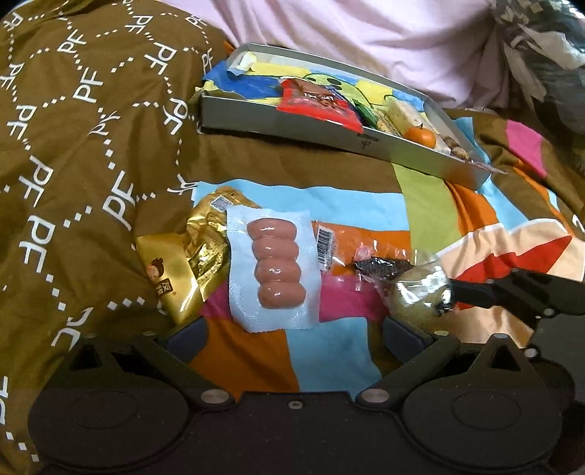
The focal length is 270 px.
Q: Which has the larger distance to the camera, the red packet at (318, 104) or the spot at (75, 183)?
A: The red packet at (318, 104) is the more distant one.
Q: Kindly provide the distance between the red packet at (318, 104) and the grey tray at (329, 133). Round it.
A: Looks like 3 centimetres.
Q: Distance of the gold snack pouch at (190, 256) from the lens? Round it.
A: About 16 centimetres from the camera.
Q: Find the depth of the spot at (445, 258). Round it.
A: It's 24 centimetres away.
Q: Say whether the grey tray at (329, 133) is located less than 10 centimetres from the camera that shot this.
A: nope
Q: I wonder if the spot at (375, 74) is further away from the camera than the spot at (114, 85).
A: yep
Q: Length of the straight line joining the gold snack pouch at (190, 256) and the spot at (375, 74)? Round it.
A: Roughly 43 centimetres.
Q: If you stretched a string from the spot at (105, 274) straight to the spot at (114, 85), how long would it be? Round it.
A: Around 16 centimetres, point to point.
